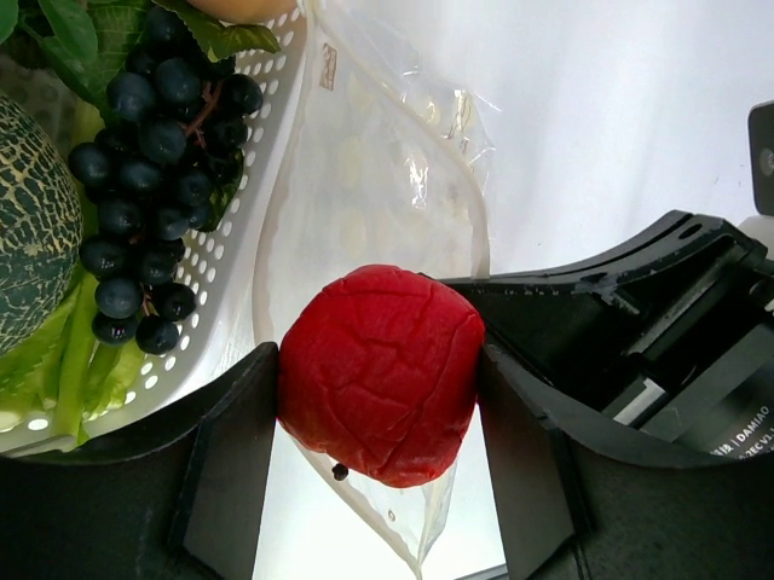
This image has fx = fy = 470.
Query: Check whether the red crinkled ball measures more than 140 mm from side to side.
Result: no
Query: Where along the depth axis is the white perforated basket, counting from the camera? Tell me briefly.
Result: It's roughly 221 mm from the lens.
